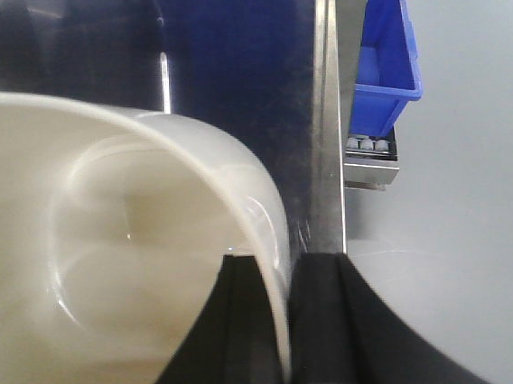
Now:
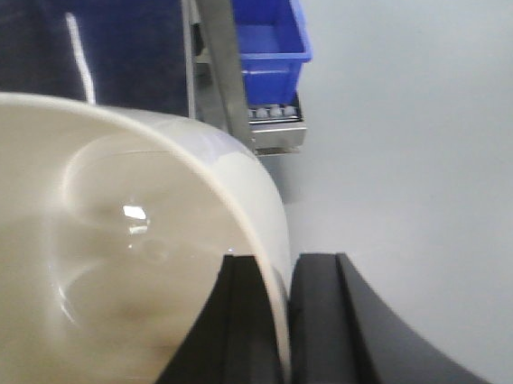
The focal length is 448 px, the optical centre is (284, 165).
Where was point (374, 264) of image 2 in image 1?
[445, 328]
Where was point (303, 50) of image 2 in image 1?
[412, 87]
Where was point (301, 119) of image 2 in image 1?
[394, 157]
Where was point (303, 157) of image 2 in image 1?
[385, 192]
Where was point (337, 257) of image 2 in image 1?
on the gripper
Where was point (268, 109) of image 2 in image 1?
[360, 140]
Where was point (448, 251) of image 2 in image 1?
out of view
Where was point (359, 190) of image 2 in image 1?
[442, 241]
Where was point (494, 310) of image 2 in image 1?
out of view
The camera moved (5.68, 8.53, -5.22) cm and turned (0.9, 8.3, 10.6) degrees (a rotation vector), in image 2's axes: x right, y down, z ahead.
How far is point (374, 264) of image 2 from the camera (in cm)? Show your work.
In image 1: (445, 328)
Lens distortion: small
Without the rotation = (445, 328) rotated by (-0.9, -8.3, -10.6) degrees = (402, 303)
Disparity in y = 303 - 264 = 39 px
Pixels from centre = 303 - 165 = 138 px
Depth = (focal length * move down - pixels from centre * move ahead) / disparity = (448 * 8.53 - 138 * (-5.22)) / 39 = (3821.44 - (-720.36)) / 39 = 4541.8 / 39 = 116.5 cm
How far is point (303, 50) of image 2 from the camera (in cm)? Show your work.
In image 1: (412, 87)
Lens distortion: small
Without the rotation = (412, 87) rotated by (-0.9, -8.3, -10.6) degrees = (329, 81)
Disparity in y = 81 - 50 = 31 px
Pixels from centre = 81 - 165 = -84 px
Depth = (focal length * move down - pixels from centre * move ahead) / disparity = (448 * 8.53 - (-84) * (-5.22)) / 31 = (3821.44 - 438.48) / 31 = 3382.96 / 31 = 109.1 cm
